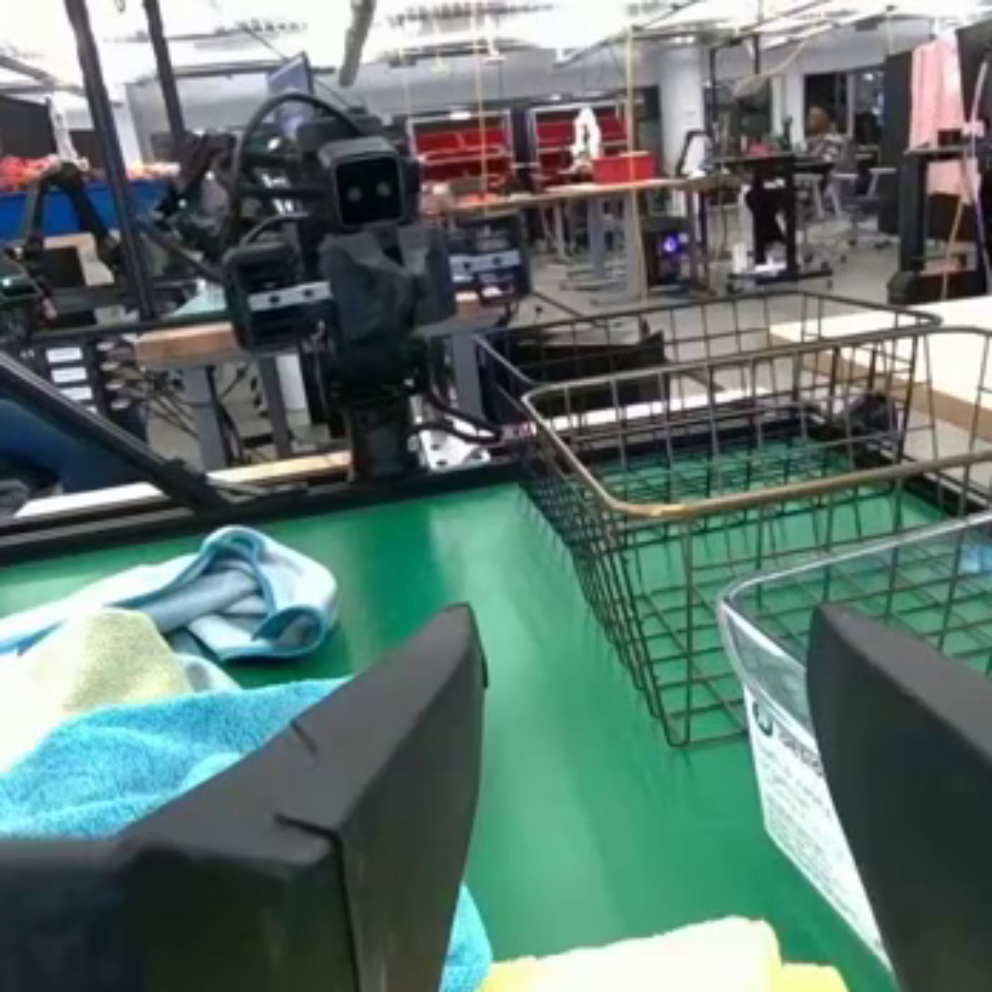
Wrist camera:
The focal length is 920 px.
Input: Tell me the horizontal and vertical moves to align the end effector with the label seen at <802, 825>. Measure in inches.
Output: 2.8 in right, then 5.9 in down
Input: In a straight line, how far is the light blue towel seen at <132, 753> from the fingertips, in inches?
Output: approx. 12.0 in
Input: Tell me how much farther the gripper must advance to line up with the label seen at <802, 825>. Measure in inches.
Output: approx. 6.0 in
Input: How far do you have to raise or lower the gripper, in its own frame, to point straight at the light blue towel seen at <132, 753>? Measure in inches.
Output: 6.1 in down
